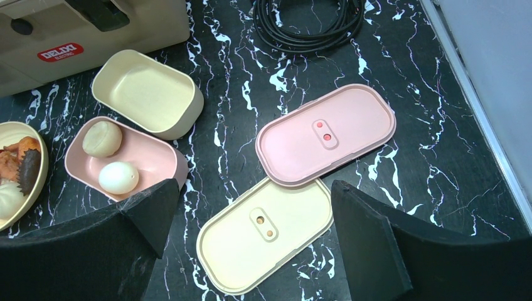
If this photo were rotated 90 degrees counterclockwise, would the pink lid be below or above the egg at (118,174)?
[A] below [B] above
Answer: B
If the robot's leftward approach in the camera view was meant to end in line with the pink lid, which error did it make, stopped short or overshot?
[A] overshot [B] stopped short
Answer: A
